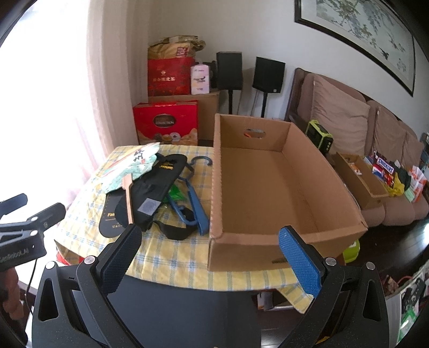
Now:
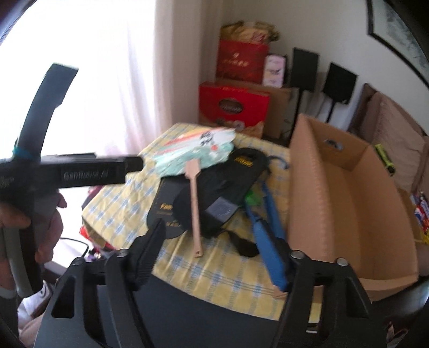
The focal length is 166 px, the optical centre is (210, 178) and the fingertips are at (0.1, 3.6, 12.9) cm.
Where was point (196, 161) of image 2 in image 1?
[130, 175]
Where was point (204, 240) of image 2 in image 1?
[143, 234]
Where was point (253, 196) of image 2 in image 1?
[179, 193]
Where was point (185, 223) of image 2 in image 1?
[125, 223]
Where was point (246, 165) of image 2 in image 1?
[169, 169]
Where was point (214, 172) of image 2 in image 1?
[144, 180]
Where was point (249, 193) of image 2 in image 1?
[175, 191]
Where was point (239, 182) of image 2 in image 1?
[162, 183]
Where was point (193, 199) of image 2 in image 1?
[128, 204]
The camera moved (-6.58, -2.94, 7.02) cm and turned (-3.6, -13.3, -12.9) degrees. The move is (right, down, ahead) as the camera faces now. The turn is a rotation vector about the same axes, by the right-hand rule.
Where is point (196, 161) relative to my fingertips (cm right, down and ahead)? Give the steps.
Match in image 1: (130, 175)
Lens distortion: too large to triangulate
Depth by eye ≈ 30.7 cm
Right of the camera = (x − centre x) × depth / focal length = (196 − 210) × 30.7 / 166 = -2.6 cm
Down from the camera = (y − centre y) × depth / focal length = (161 − 178) × 30.7 / 166 = -3.1 cm
Offset = (right, down, depth) − fingertips = (-2.6, -3.1, 30.7) − (0.1, 3.6, 12.9) = (-2.7, -6.7, 17.8) cm
If I closed now, would that point be between the fingertips? no
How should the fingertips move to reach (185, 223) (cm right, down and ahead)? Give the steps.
Match in image 1: (125, 223)
Lens distortion: noticeable, but triangulation still works here
Corrected for the turn = (125, 223) rotated by (3.6, 13.3, 12.9) degrees = (164, 195)
Parallax in y = 195 − 223 = -28 px
Pixels from centre = 195 − 178 = 17 px
Depth = (focal length × move down − pixels from centre × move ahead) / parallax = (166 × (-2.94) − 17 × 7.02) / (-28) = (-488.04 − 119.34) / (-28) = -607.38 / (-28) = 21.7 cm
Right of the camera ≈ -3.3 cm
Down from the camera ≈ 6.2 cm
Offset = (right, down, depth) − fingertips = (-3.3, 6.2, 21.7) − (0.1, 3.6, 12.9) = (-3.4, 2.6, 8.8) cm
If I closed now, would that point be between the fingertips? no
